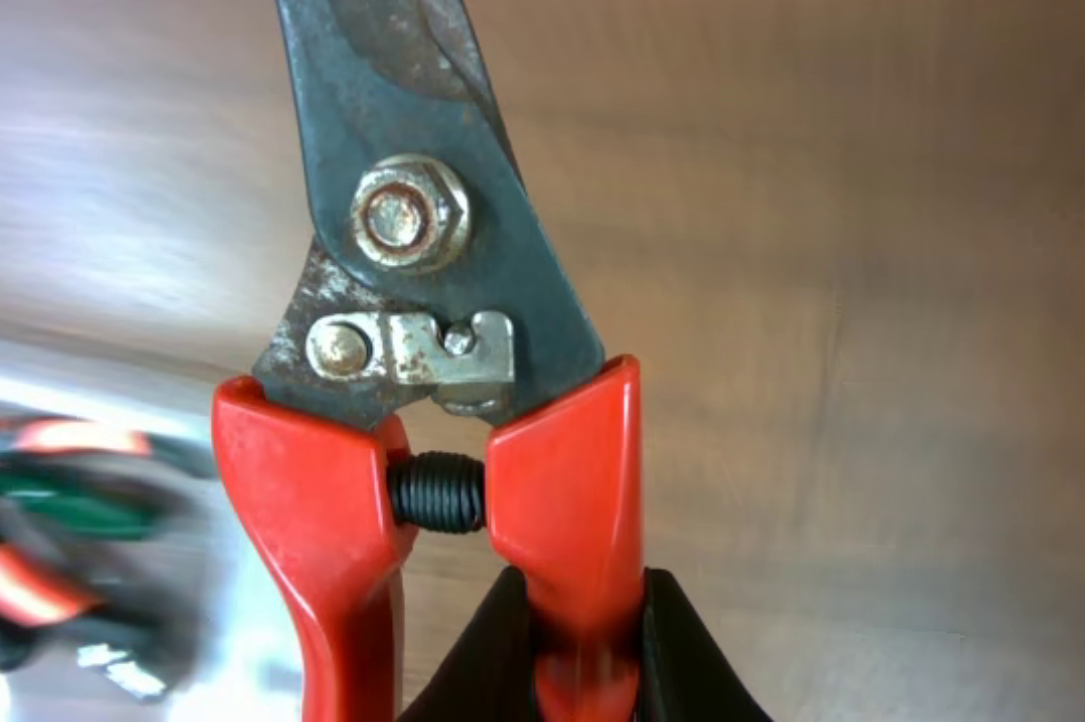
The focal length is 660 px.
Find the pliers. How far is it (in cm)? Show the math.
Pixel: (437, 316)
Edges: (220, 467), (595, 332)
Span in the image = √((595 − 220)² + (467 − 332)²) = 399 px
Actual span ≈ 5.0 cm
Distance = focal length × actual span ÷ span in the image = 660 × 5.0 ÷ 399 = 8.3 cm
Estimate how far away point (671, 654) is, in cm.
6.7
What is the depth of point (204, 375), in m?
0.247
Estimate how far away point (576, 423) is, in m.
0.076
